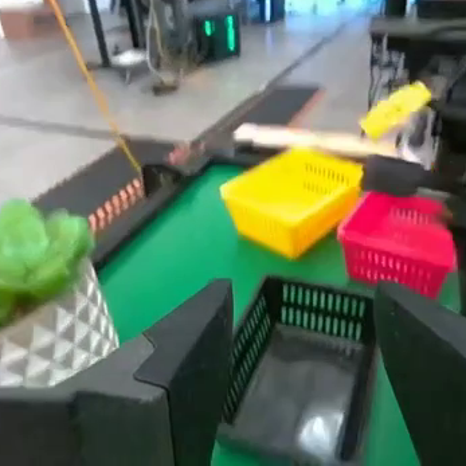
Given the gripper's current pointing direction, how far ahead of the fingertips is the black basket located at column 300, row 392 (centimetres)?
Around 18.7 centimetres to go.
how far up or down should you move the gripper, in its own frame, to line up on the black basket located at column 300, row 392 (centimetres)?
Shift 18.8 centimetres down.
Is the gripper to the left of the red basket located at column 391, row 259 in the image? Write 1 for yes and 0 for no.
1
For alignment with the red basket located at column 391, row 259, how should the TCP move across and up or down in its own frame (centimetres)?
You'd move 11.2 centimetres right and 11.5 centimetres down.
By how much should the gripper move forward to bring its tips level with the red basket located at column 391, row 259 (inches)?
I'd say 11.3 inches.
